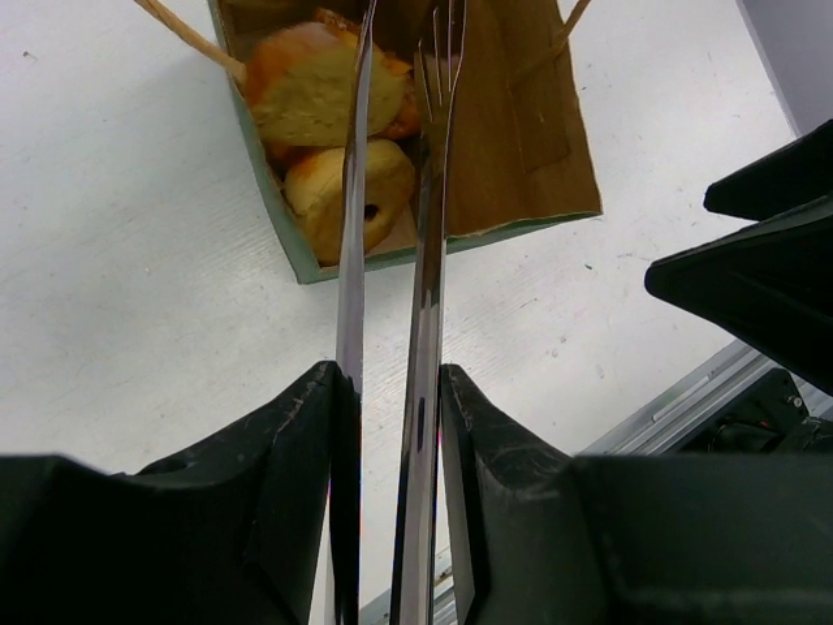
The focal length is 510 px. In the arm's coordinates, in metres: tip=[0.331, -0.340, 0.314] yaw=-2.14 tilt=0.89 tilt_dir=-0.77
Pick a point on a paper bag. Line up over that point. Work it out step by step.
Paper bag: pixel (521, 130)
Where the gripper would land: (320, 330)
Offset right in the picture ≈ 0.075 m
Offset up in the picture ≈ 0.099 m
Picture right, in the arm's axes = (cos(yaw), sin(yaw)) = (cos(-2.14), sin(-2.14)) = (-0.539, -0.842)
Picture up, in the arm's axes = (-sin(yaw), cos(yaw)) = (0.842, -0.539)
Move = offset right × picture right + offset up × picture up = 0.075 × (-0.539, -0.842) + 0.099 × (0.842, -0.539) = (0.043, -0.117) m
Target = tip + move = (0.331, -0.340) + (0.043, -0.117) = (0.374, -0.457) m
Length of the move = √(0.043² + (-0.117)²) = 0.125 m
Lined up to begin with (within 0.02 m)? 0.125 ≥ 0.02, so no
